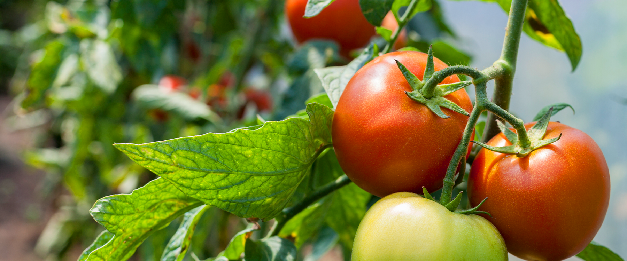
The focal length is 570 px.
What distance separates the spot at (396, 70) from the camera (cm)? It's roughly 29.3 centimetres from the lens.
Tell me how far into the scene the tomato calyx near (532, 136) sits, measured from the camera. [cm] The camera is 28.7 centimetres from the tomato calyx near (532, 136).
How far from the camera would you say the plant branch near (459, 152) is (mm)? The camera is 273 millimetres from the plant branch near (459, 152).
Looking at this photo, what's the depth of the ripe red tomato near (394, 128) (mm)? I'd say 280 millimetres.
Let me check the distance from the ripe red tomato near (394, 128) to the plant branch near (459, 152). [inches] About 1.3 inches apart.
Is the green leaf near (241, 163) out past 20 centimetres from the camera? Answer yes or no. yes
